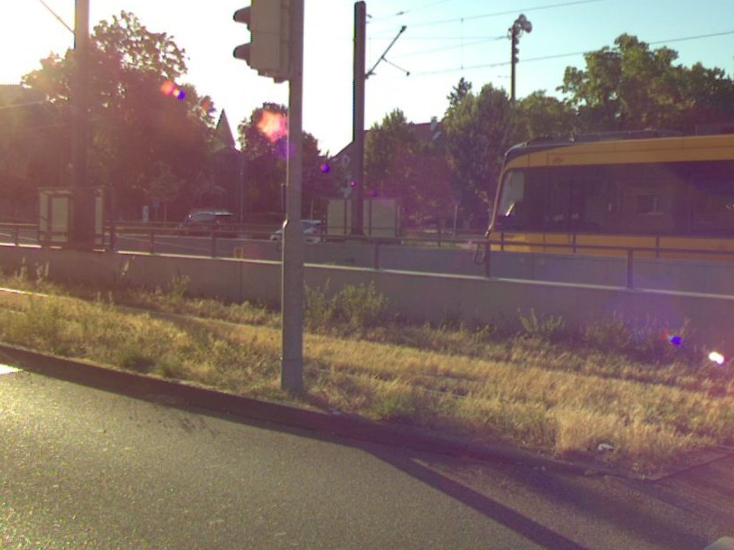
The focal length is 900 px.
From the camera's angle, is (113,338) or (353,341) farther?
(353,341)

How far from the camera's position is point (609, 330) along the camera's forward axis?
9281 millimetres

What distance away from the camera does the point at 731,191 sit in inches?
713

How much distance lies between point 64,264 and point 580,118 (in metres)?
64.3

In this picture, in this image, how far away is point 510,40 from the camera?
4810 centimetres

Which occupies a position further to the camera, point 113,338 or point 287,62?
point 113,338

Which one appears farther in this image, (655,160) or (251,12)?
(655,160)

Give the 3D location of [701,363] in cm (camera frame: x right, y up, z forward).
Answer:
(320, -82, 851)

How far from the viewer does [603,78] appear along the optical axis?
75.1 meters

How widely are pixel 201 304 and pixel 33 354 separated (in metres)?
5.12

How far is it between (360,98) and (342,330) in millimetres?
13743

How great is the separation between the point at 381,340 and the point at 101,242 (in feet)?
29.9

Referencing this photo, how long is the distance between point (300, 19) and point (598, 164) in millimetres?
14870

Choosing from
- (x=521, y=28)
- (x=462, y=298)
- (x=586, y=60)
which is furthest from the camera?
(x=586, y=60)

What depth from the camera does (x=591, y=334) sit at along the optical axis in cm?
970

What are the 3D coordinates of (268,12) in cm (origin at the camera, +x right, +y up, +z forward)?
(-71, 188, 655)

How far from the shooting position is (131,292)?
15.7 metres

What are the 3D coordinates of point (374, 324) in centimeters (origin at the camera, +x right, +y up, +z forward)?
(12, -61, 1156)

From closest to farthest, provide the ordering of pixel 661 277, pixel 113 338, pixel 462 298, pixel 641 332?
1. pixel 641 332
2. pixel 113 338
3. pixel 462 298
4. pixel 661 277

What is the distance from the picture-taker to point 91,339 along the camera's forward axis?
974 centimetres

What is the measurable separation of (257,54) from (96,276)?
12541mm

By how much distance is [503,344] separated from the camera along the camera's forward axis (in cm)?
987

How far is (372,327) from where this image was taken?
1152 cm
